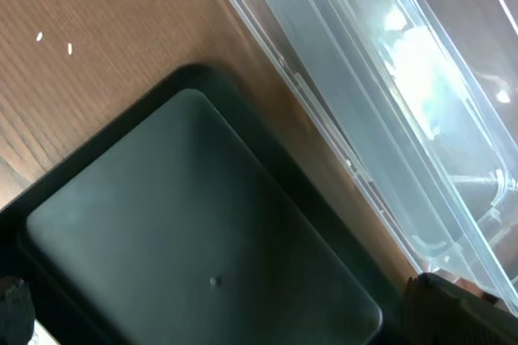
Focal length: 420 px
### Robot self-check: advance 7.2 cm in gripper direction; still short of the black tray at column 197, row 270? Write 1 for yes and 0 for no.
1

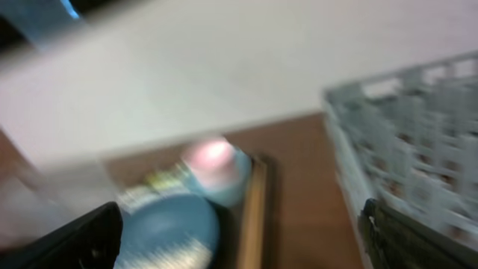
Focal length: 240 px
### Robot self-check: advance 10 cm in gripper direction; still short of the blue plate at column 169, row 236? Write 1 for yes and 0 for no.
1

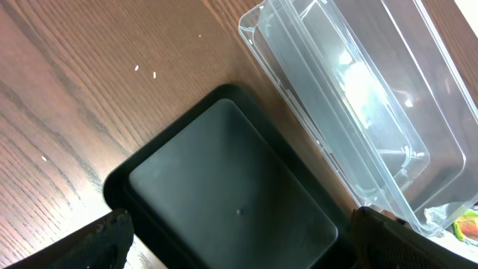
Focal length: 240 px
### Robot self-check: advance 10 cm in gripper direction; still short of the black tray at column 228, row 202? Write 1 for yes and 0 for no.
1

